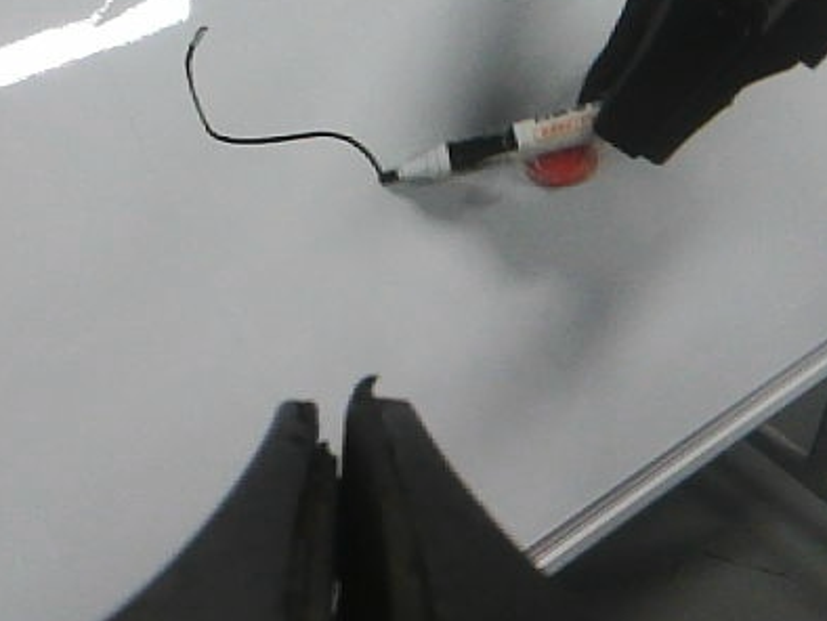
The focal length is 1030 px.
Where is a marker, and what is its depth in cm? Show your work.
Pixel: (569, 129)
Endpoints: (383, 175), (593, 122)
Size in pixels = √((593 - 383)² + (175 - 122)²) = 217 px
Real size ≈ 8.6 cm
Depth = focal length × real size / size in pixels = 1030 × 8.6 / 217 = 40.8 cm
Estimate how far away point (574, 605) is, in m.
0.079
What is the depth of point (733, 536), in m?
1.379
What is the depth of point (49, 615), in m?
0.373
